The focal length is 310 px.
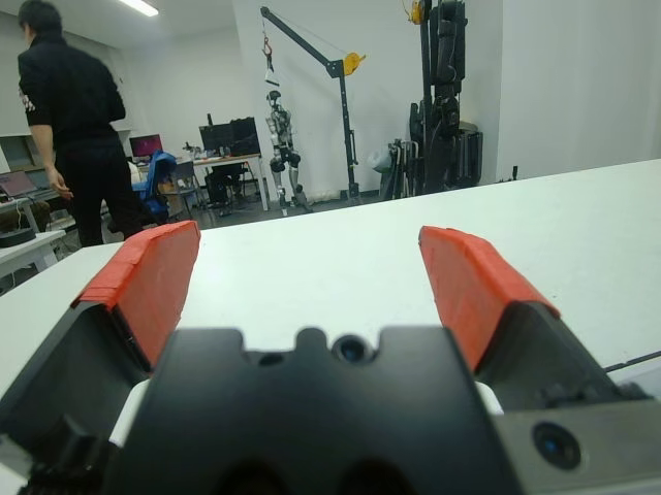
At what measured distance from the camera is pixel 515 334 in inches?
2.95

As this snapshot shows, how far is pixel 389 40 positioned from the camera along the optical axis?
3027 mm

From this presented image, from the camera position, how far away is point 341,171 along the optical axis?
339.2 centimetres

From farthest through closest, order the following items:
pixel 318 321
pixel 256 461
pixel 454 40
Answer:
pixel 454 40
pixel 318 321
pixel 256 461

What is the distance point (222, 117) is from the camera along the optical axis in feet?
13.349

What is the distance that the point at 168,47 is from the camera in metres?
3.859

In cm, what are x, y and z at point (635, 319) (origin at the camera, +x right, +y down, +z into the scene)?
(25.4, 4.7, 23.6)

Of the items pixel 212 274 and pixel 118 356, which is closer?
pixel 118 356

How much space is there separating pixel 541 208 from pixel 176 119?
4635 mm

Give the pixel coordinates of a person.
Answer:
(77, 125)

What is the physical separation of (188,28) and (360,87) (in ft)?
7.588

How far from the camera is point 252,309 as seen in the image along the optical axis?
1.055 feet

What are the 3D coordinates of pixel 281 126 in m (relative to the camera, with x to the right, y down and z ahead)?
(-0.288, -1.312, 3.054)

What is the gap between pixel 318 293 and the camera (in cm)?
33.4

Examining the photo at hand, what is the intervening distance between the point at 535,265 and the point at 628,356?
0.469ft

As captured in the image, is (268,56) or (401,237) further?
(268,56)

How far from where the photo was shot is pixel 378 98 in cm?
323.1

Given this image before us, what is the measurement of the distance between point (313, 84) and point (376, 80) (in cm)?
65.0
